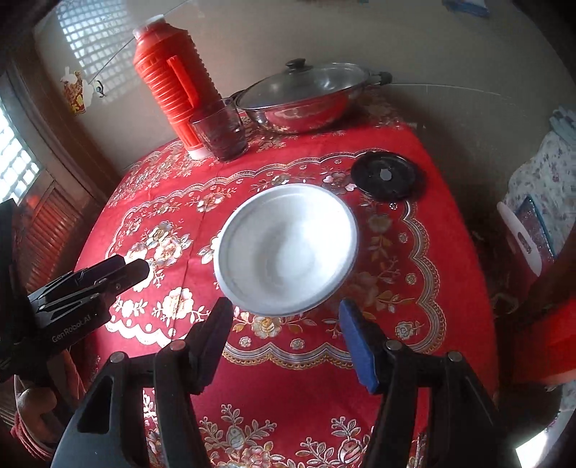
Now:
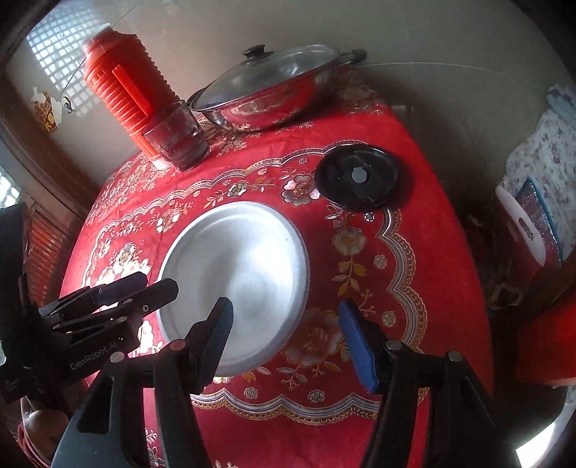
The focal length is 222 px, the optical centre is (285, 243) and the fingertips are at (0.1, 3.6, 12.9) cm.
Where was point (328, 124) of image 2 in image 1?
[358, 133]
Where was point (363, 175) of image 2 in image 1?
[389, 175]
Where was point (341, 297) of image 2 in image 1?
[374, 262]
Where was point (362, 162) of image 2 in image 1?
[387, 166]
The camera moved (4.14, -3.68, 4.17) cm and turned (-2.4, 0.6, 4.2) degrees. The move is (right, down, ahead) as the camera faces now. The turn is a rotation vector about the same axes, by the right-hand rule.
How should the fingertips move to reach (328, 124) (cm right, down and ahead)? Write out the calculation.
In image 1: (358, 133)
Lens distortion: too large to triangulate
Depth by eye ≈ 26.9 cm
Right of the camera ≈ 5.9 cm
Down from the camera ≈ -16.4 cm
Offset = (right, down, depth) − fingertips = (5.9, -16.4, 26.9) − (0.1, 3.6, 12.9) = (5.8, -20.0, 14.0) cm
Is that point where the fingertips would close? no
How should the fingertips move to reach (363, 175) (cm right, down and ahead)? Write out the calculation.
In image 1: (389, 175)
Lens distortion: too large to triangulate
Depth by eye ≈ 19.2 cm
Right of the camera ≈ 7.3 cm
Down from the camera ≈ -6.4 cm
Offset = (right, down, depth) − fingertips = (7.3, -6.4, 19.2) − (0.1, 3.6, 12.9) = (7.2, -10.0, 6.3) cm
Is that point where the fingertips would close? no
